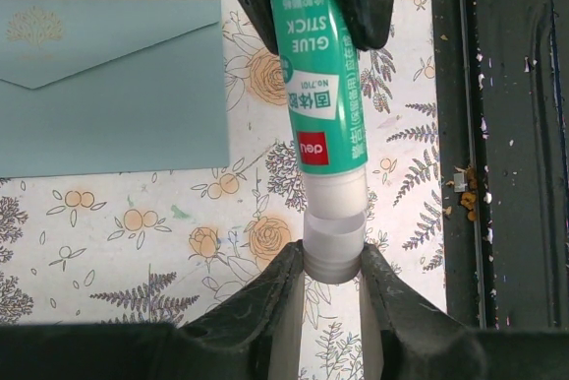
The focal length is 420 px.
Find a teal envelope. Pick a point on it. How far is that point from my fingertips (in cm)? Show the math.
Where the fingertips would meet: at (331, 254), depth ~ 14.9 cm
Teal envelope: at (71, 87), depth ~ 25.3 cm
Ahead = object depth - fingertip depth = 25.3 - 14.9 = 10.4 cm
Right of the fingertips ~ -15.9 cm
Down from the fingertips ~ -8.7 cm
Total distance = sqrt(ahead**2 + right**2 + down**2) = sqrt(10.4**2 + (-15.9)**2 + (-8.7)**2) = 20.9 cm
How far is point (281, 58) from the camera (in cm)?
10.2
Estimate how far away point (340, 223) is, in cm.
12.4
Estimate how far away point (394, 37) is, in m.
0.292
